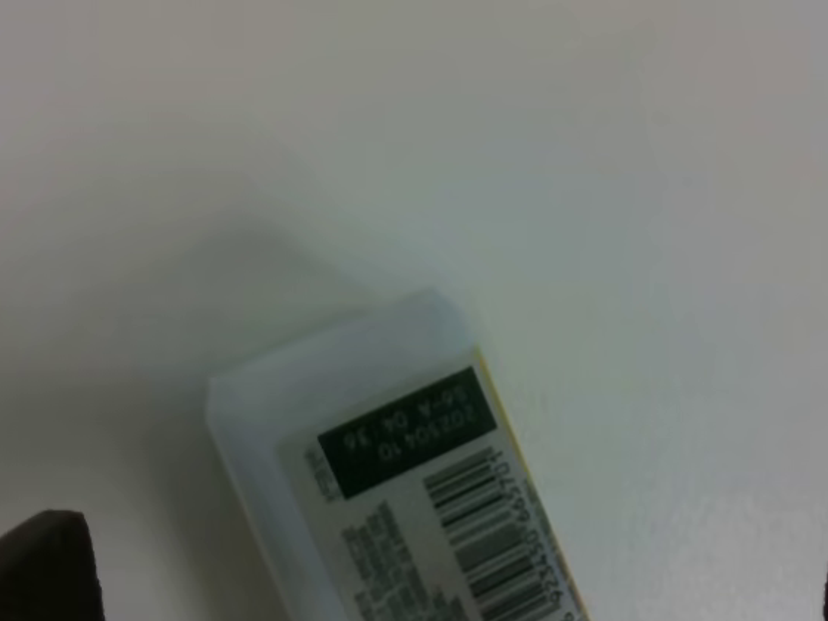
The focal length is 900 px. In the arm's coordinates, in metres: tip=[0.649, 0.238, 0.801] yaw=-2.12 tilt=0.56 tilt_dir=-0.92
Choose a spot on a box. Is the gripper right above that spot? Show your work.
Box: pixel (416, 559)
Going straight down, the gripper lands at: (452, 559)
Gap right in the image ≈ -0.005 m
Gap up in the image ≈ 0.000 m
Image right, in the arm's axes = (cos(yaw), sin(yaw)) = (cos(-2.12), sin(-2.12)) = (-0.522, -0.853)
Image up, in the arm's axes = (-sin(yaw), cos(yaw)) = (0.853, -0.522)
Move = gap right × image right + gap up × image up = -0.005 × (-0.522, -0.853) + 0.000 × (0.853, -0.522) = (0.003, 0.004) m
Goal = tip + move = (0.649, 0.238) + (0.003, 0.004) = (0.652, 0.242) m
Length of the move = √(0.003² + 0.004²) = 0.005 m
Lined up (within 0.02 m)? 0.005 < 0.02, so yes
